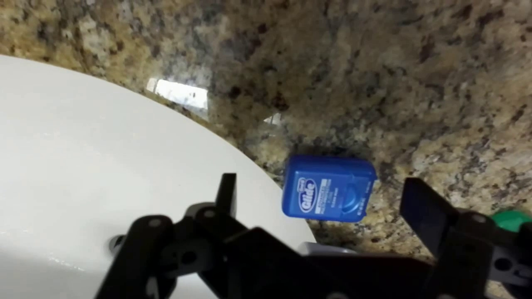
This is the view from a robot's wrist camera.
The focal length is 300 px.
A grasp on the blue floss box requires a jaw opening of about 0.05 metres.
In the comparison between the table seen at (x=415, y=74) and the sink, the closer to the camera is the table.
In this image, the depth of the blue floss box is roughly 0.18 metres.
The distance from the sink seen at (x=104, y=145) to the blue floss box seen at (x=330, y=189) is 0.14 metres.
